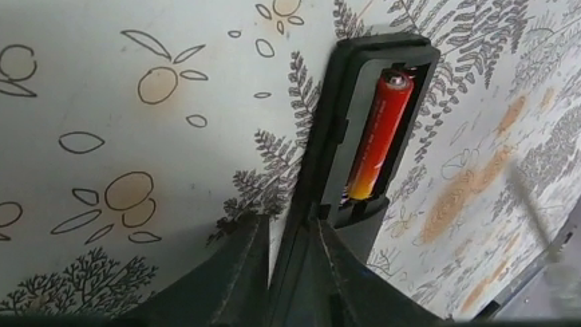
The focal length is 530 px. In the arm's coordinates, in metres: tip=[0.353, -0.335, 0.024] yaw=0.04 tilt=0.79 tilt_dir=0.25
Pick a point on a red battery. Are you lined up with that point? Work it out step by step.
Red battery: pixel (392, 86)
Where the gripper would land if it went straight down: (270, 215)
Error right in the image ≈ 0.032 m
Error up in the image ≈ 0.037 m
Image right, in the arm's axes = (cos(yaw), sin(yaw)) = (cos(0.04), sin(0.04)) = (0.999, 0.040)
Image up, in the arm's axes = (-sin(yaw), cos(yaw)) = (-0.040, 0.999)
Move = error right × image right + error up × image up = 0.032 × (0.999, 0.040) + 0.037 × (-0.040, 0.999) = (0.030, 0.038) m
New position = tip + move = (0.353, -0.335) + (0.030, 0.038) = (0.383, -0.297) m
Length of the move = √(0.030² + 0.038²) = 0.048 m
Lined up (within 0.02 m)? 0.048 ≥ 0.02, so no
